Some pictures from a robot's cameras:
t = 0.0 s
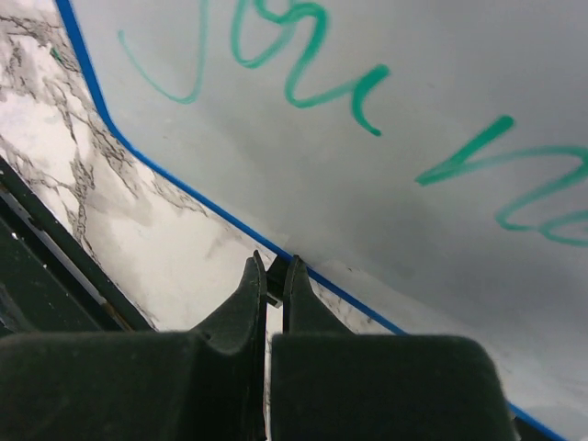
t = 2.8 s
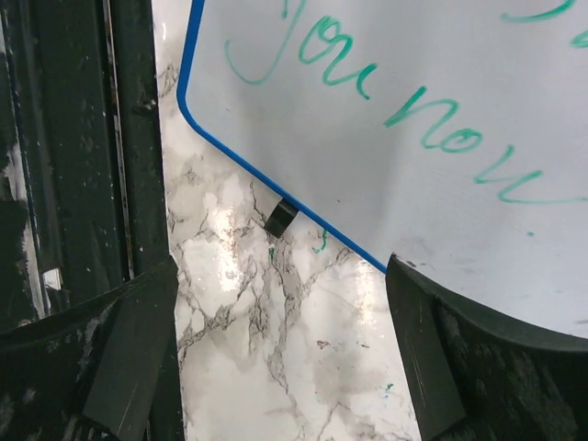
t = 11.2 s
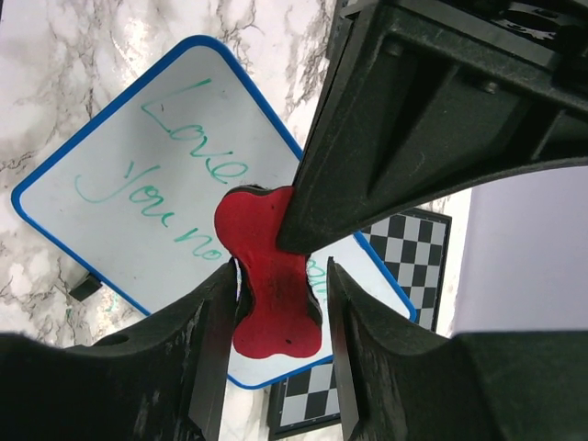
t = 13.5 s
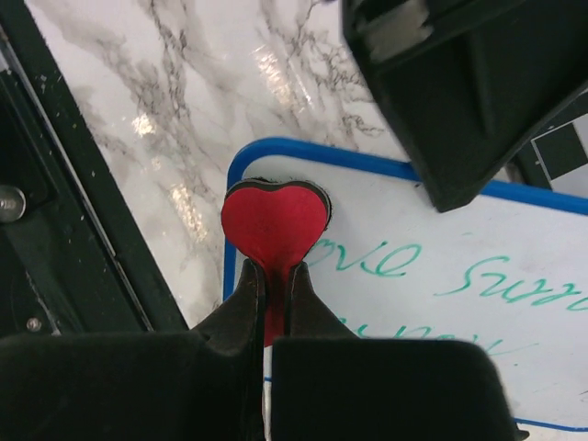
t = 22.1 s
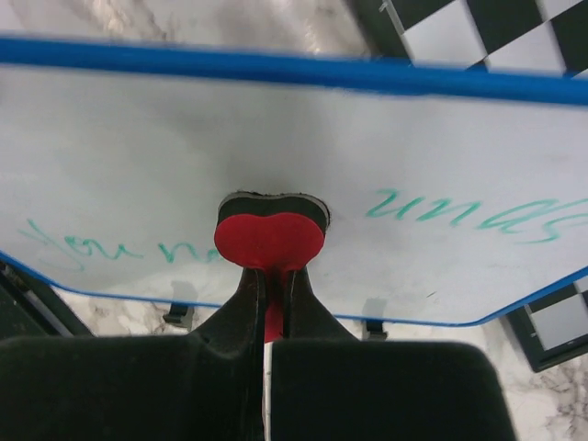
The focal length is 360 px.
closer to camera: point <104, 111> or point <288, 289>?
Point <104, 111>
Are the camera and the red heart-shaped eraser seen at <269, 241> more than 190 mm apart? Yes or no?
No
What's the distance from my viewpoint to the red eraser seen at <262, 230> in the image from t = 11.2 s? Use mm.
129 mm
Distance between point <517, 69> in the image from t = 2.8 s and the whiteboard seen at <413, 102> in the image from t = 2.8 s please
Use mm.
37 mm
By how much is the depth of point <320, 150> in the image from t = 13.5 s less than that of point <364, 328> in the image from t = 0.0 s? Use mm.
55 mm
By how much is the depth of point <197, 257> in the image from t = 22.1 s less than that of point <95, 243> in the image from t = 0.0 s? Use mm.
35 mm
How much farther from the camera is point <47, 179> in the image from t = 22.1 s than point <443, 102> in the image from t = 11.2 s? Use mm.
21 mm
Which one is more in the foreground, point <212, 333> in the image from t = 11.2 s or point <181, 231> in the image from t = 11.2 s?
Point <212, 333> in the image from t = 11.2 s
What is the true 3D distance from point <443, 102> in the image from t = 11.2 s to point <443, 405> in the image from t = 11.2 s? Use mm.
87 mm
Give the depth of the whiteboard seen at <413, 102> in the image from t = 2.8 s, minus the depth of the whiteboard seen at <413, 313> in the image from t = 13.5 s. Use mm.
-49 mm
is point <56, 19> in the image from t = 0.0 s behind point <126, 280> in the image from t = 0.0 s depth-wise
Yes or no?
No
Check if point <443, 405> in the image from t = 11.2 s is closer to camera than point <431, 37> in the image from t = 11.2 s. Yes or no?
Yes
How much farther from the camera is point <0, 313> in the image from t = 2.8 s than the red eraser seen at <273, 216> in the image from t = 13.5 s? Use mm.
144 mm
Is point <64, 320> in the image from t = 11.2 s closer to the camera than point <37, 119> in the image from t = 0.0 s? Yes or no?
No
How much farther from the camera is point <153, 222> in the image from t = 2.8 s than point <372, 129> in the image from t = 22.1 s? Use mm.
167 mm
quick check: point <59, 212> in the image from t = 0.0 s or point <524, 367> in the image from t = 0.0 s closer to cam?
Point <524, 367> in the image from t = 0.0 s
